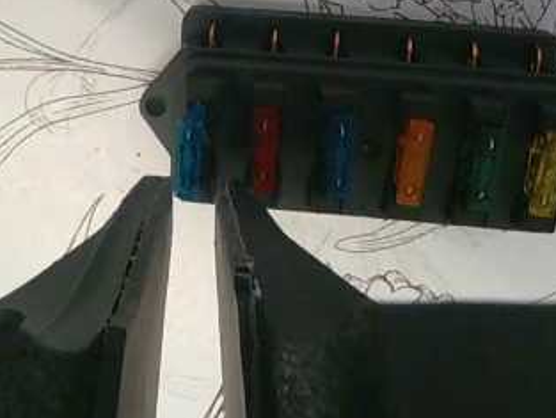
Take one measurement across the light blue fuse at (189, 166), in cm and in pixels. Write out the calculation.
True size ≈ 2.3 cm
Endpoints: (188, 200), (193, 104)
Apparent size = √((193 - 188)² + (200 - 104)²) = 96 px
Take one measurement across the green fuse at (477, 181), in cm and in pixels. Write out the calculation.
True size ≈ 2.0 cm
Endpoints: (471, 211), (488, 127)
Apparent size = √((488 - 471)² + (211 - 127)²) = 86 px
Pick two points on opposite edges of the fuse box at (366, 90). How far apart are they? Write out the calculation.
True size ≈ 4.8 cm
Endpoints: (357, 214), (372, 18)
Apparent size = √((372 - 357)² + (214 - 18)²) = 197 px
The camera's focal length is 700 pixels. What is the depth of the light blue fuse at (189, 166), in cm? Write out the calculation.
Depth = focal length × true size / apparent size = 700 × 2.3 / 96 = 16.8 cm
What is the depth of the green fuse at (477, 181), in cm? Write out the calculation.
Depth = focal length × true size / apparent size = 700 × 2.0 / 86 = 16.3 cm
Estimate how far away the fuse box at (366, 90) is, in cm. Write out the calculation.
Depth = focal length × true size / apparent size = 700 × 4.8 / 197 = 17.1 cm
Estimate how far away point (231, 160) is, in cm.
17.3
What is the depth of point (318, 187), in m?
0.169
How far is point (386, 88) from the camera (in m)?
0.164
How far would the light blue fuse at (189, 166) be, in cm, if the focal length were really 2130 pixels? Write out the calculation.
Depth = focal length × true size / apparent size = 2130 × 2.3 / 96 = 51.0 cm
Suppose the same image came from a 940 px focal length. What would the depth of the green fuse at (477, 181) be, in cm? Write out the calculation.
Depth = focal length × true size / apparent size = 940 × 2.0 / 86 = 21.9 cm
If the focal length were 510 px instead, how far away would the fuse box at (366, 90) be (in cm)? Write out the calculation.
Depth = focal length × true size / apparent size = 510 × 4.8 / 197 = 12.4 cm
